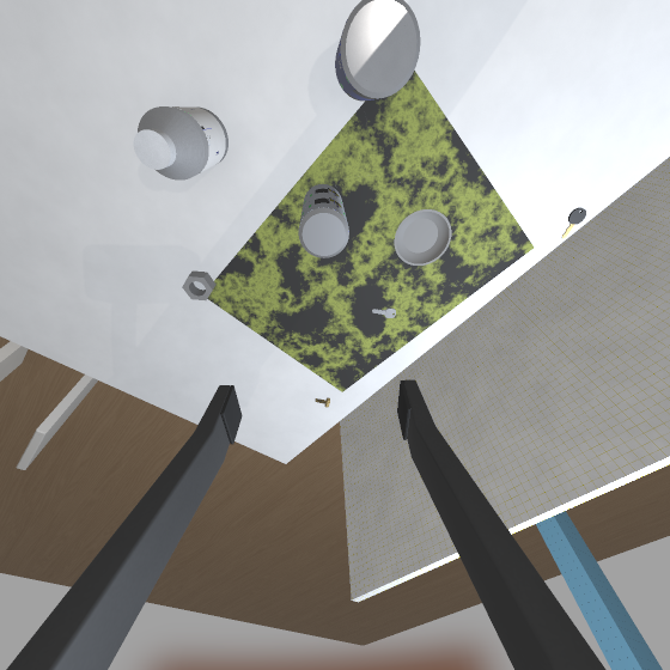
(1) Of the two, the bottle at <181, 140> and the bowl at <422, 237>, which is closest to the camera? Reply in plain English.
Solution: The bottle, I think.
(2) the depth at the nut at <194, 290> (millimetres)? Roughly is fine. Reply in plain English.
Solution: 504 millimetres from the camera.
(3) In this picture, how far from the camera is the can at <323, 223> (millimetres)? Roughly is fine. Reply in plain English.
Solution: Its depth is about 332 millimetres.
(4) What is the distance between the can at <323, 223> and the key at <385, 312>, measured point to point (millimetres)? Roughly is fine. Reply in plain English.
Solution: 249 millimetres
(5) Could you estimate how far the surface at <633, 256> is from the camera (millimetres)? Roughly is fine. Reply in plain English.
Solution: 605 millimetres or so.
